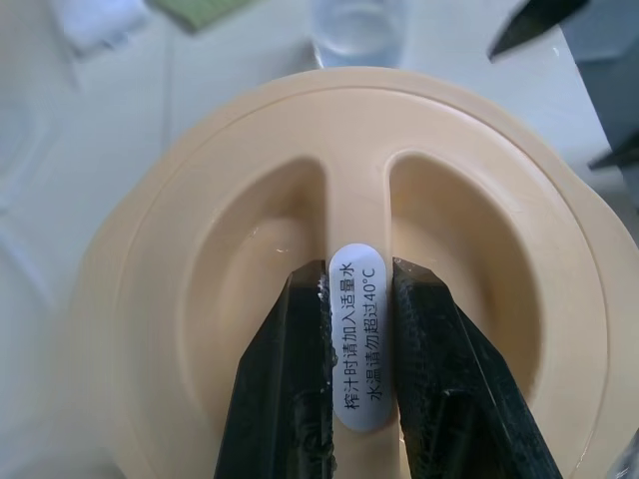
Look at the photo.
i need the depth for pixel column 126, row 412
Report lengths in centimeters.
9.3 centimeters
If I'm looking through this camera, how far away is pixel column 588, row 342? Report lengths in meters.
0.096 meters
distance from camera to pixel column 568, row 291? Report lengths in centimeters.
9.9 centimeters
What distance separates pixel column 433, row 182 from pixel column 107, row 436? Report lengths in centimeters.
10.5 centimeters
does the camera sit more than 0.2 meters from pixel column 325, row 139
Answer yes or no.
No
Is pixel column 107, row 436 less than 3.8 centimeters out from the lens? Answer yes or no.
No
